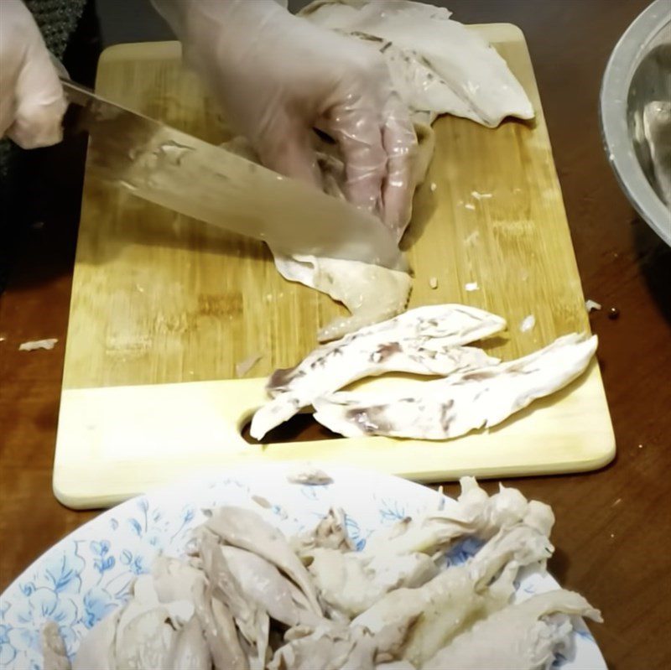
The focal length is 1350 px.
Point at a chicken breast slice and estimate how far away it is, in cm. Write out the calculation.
Location: (459, 396)
Edge pixels: (325, 426), (592, 355)
Size in pixels = √((592 - 325)² + (426 - 355)²) = 276 px
Actual size ≈ 12.7 cm
Depth = focal length × actual size / size in pixels = 1350 × 12.7 / 276 = 62.1 cm
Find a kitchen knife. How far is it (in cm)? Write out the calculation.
Location: (225, 188)
Edge pixels: (66, 95), (406, 263)
Size in pixels = √((406 - 66)² + (263 - 95)²) = 379 px
Actual size ≈ 18.6 cm
Depth = focal length × actual size / size in pixels = 1350 × 18.6 / 379 = 66.3 cm
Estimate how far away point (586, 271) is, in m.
0.683
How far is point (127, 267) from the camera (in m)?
0.684
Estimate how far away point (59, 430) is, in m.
0.626
